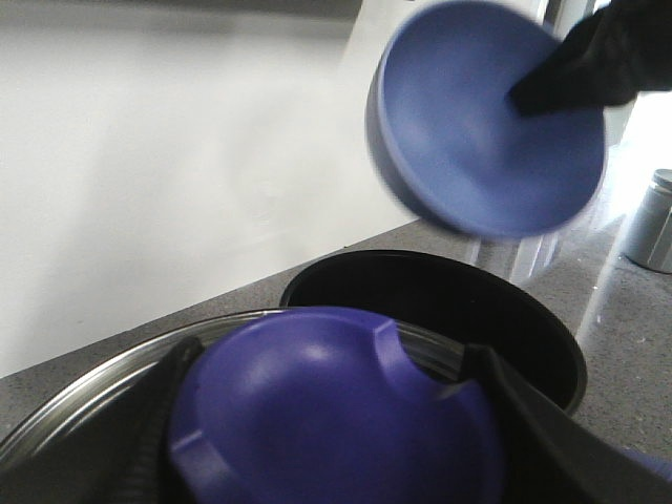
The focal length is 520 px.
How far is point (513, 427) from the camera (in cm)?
8.0
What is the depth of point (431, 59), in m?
0.322
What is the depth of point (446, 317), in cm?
38.7
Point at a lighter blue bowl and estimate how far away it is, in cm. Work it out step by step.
Position in the image: (488, 172)
Endpoints: (366, 119), (603, 119)
Size in the image = 603 - 366 = 237 px
Actual size ≈ 15.0 cm
Depth = focal length × actual size / size in the image = 520 × 15.0 / 237 = 32.9 cm
